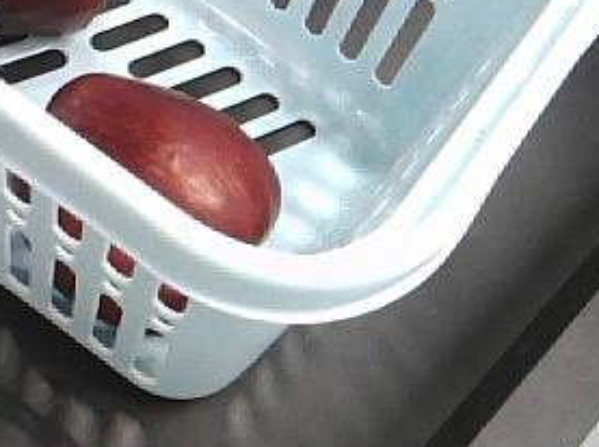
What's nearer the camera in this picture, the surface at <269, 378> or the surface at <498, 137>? the surface at <498, 137>
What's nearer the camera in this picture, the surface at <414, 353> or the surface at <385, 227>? the surface at <385, 227>
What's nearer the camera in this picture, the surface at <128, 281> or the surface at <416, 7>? the surface at <128, 281>
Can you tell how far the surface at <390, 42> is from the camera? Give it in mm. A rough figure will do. 394 millimeters
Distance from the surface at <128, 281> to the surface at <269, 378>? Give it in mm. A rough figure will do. 107 millimeters
